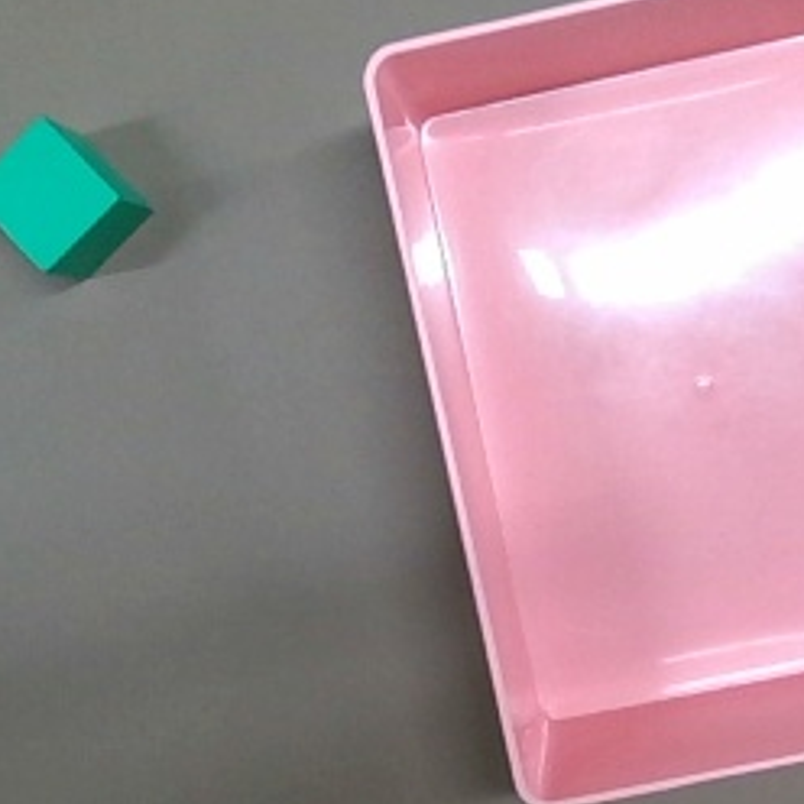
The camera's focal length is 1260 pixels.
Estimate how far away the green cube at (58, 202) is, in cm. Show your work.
Actual size ~ 5.5 cm
Edges: (16, 247), (101, 157)
Size in pixels = sqrt((101 - 16)**2 + (247 - 157)**2) = 124 px
Depth = focal length * actual size / size in pixels = 1260 * 5.5 / 124 = 55.9 cm
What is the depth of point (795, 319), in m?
0.602
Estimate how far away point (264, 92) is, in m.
0.592
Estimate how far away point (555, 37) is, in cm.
51.4
